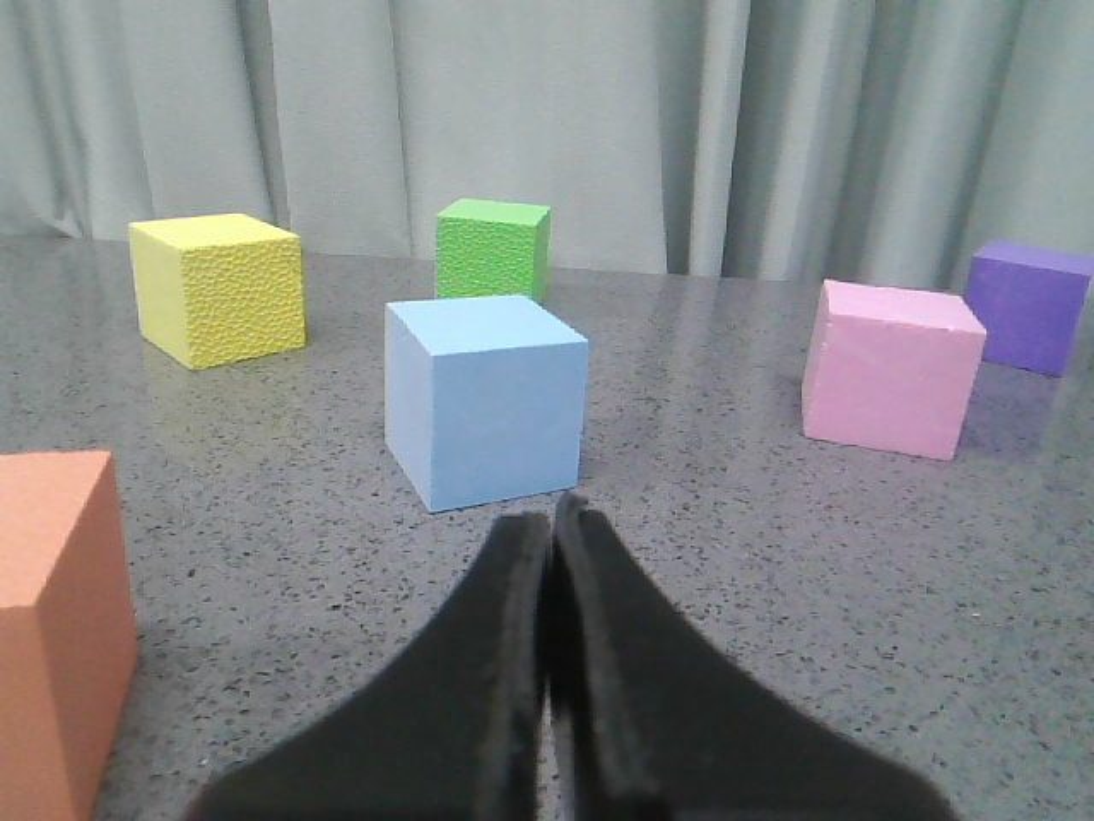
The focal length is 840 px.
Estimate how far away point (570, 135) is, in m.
0.61
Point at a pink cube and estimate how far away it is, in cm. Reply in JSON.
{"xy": [894, 351], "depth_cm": 35.7}
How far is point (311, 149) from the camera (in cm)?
61.2
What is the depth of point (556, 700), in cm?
10.4
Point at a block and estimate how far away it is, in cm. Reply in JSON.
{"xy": [484, 372], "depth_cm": 28.7}
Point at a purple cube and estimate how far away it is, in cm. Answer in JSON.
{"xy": [1028, 291], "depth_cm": 47.6}
